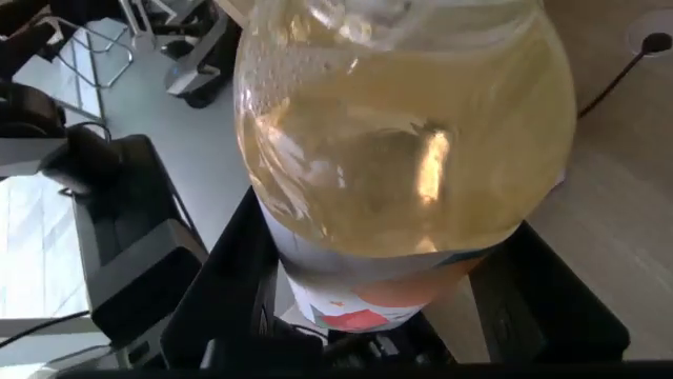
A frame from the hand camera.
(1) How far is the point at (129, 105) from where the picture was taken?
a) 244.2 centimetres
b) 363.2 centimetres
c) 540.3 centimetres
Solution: a
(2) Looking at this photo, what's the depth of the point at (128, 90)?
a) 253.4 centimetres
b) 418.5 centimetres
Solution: a
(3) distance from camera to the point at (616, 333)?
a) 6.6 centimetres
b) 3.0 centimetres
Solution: a
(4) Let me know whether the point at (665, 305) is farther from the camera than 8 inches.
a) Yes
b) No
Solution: a
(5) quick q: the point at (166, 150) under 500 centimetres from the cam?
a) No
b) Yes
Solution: b
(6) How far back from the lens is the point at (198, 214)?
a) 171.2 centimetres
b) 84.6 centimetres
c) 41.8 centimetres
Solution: a
